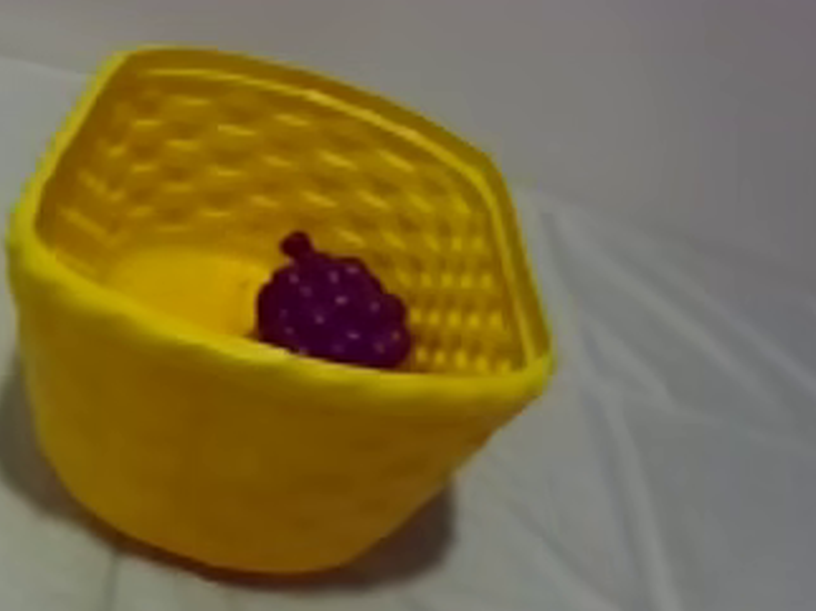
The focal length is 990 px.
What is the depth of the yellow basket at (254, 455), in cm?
30.5
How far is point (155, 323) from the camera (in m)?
0.265
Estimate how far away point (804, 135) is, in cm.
64.1
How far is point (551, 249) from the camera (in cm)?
59.9
